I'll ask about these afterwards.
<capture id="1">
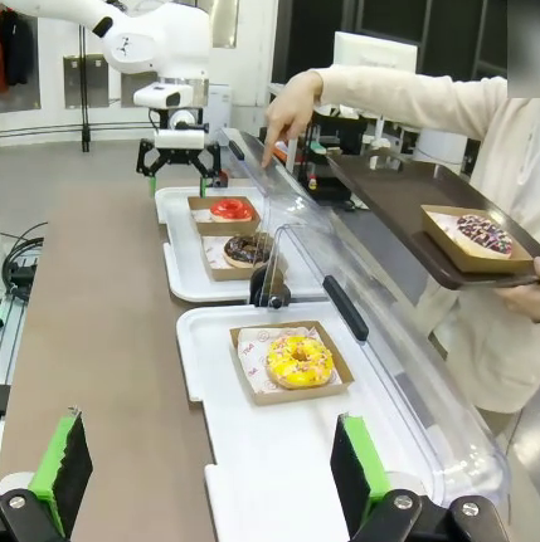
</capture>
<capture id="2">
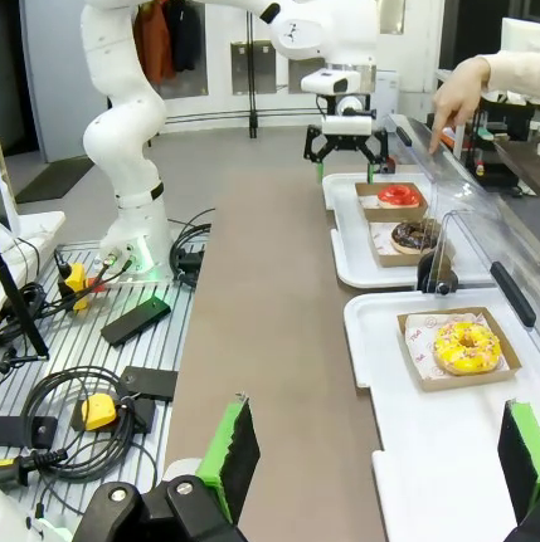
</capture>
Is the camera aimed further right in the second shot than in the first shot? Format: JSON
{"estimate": "no"}

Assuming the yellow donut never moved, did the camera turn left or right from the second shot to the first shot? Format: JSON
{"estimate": "right"}

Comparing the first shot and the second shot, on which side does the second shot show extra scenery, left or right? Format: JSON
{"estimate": "left"}

